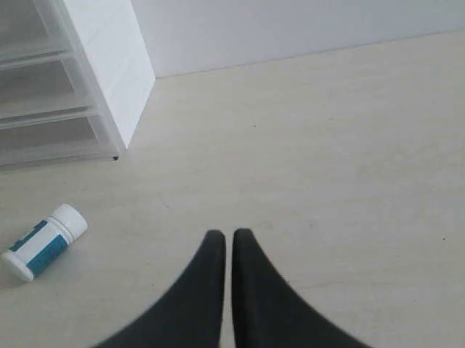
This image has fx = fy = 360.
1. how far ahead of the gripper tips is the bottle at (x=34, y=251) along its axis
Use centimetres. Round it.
18 centimetres
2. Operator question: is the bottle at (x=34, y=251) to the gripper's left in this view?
Yes
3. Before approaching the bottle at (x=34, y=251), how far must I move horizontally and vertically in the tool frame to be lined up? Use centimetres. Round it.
Left 18 centimetres and down 12 centimetres
